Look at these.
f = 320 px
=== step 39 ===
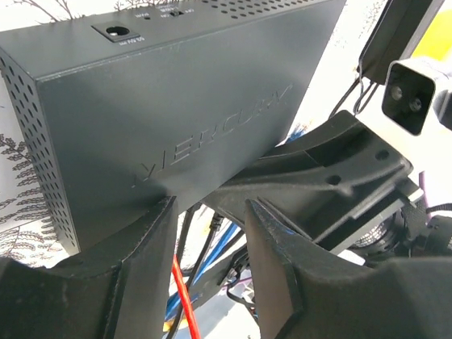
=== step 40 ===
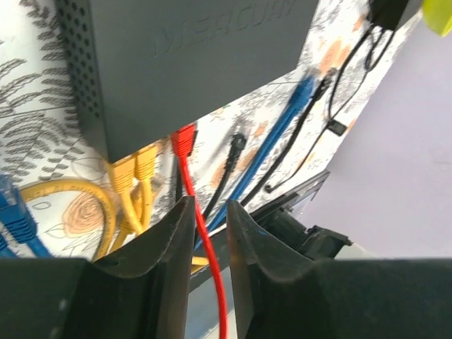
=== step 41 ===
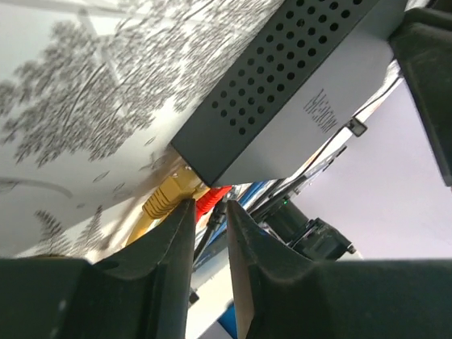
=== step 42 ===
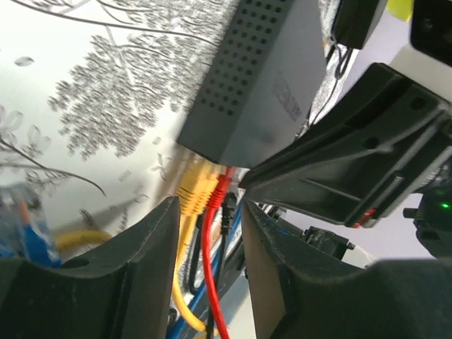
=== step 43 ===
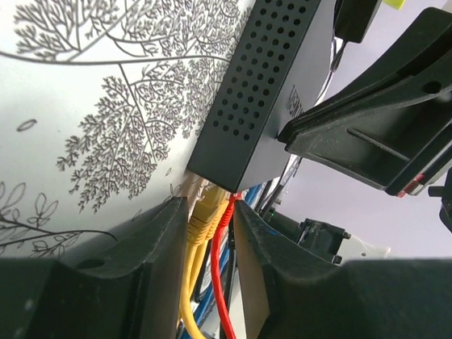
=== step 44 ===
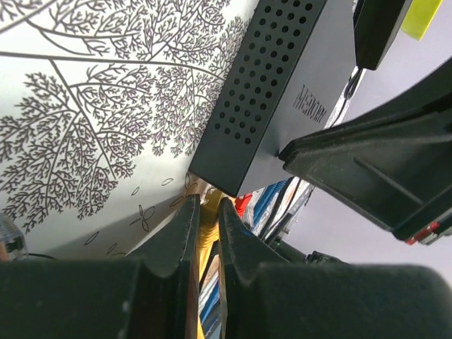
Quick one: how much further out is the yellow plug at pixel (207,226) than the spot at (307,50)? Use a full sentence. Compared with the spot at (307,50), the yellow plug at pixel (207,226) is farther from the lens by 2.1 centimetres.
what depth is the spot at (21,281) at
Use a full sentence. The estimated depth of the spot at (21,281) from the camera is 3.1 centimetres.
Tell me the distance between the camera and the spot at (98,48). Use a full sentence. The z-distance from the camera to the spot at (98,48) is 7.0 centimetres.
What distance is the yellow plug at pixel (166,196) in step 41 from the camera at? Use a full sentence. Relative to the camera, the yellow plug at pixel (166,196) in step 41 sits at a depth of 14.0 centimetres.
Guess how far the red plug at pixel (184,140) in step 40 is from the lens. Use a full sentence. The camera sees the red plug at pixel (184,140) in step 40 at a depth of 19.0 centimetres.
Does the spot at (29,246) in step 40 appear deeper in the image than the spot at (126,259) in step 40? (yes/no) Yes
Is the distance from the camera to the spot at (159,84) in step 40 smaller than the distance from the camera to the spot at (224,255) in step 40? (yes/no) Yes
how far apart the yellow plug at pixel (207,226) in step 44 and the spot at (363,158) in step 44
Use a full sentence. A string stretched from the yellow plug at pixel (207,226) in step 44 to the spot at (363,158) in step 44 would measure 8.4 centimetres.
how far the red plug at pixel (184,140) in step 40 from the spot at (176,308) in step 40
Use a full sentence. The spot at (176,308) in step 40 lies at a distance from the red plug at pixel (184,140) in step 40 of about 12.5 centimetres.
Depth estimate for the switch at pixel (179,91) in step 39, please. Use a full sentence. In camera coordinates, the switch at pixel (179,91) in step 39 has a depth of 10.6 centimetres.
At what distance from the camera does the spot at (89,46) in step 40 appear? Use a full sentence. The spot at (89,46) in step 40 is at a depth of 10.2 centimetres.
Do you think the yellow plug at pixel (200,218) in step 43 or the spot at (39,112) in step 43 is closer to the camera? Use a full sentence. Between the spot at (39,112) in step 43 and the yellow plug at pixel (200,218) in step 43, the nearer to the camera turns out to be the spot at (39,112) in step 43.
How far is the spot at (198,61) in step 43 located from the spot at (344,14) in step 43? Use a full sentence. Taking depth into account, the spot at (198,61) in step 43 and the spot at (344,14) in step 43 are 25.8 centimetres apart.
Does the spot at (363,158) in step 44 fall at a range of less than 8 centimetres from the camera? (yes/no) No
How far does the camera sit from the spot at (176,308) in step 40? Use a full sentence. Relative to the camera, the spot at (176,308) in step 40 sits at a depth of 7.8 centimetres.
